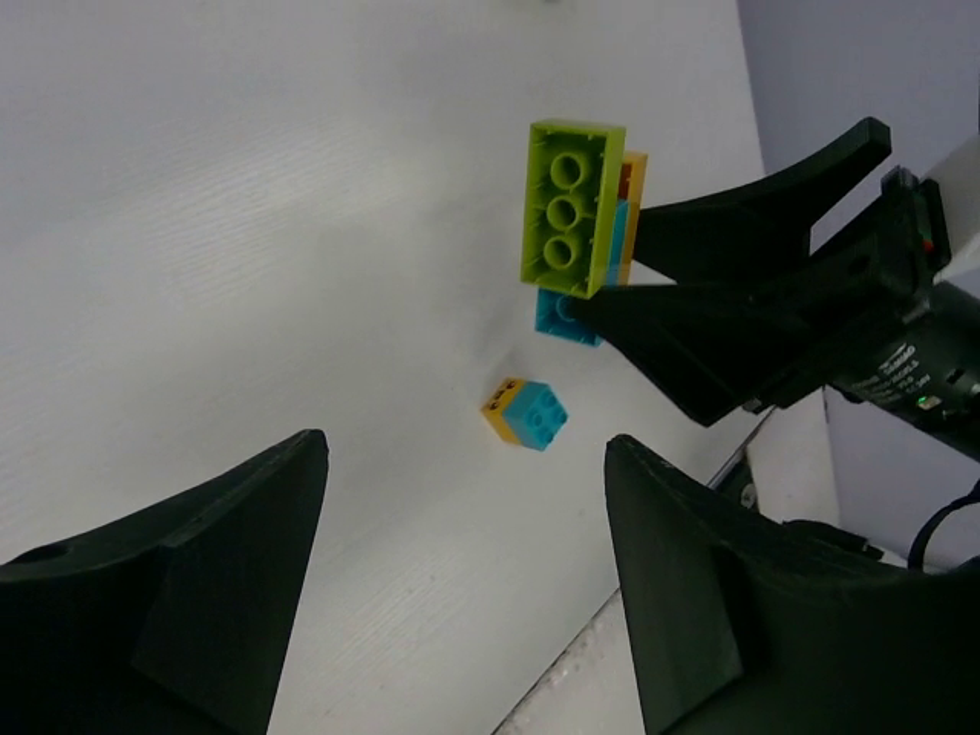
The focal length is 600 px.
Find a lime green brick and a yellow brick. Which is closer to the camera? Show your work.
Lime green brick: pixel (573, 156), depth ≈ 21.7 cm
Yellow brick: pixel (512, 386), depth ≈ 39.7 cm
Compare the depths: 21.7 < 39.7
Closer to the camera: lime green brick
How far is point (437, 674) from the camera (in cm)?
39.4
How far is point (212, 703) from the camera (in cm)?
8.9
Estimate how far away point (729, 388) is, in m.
0.24
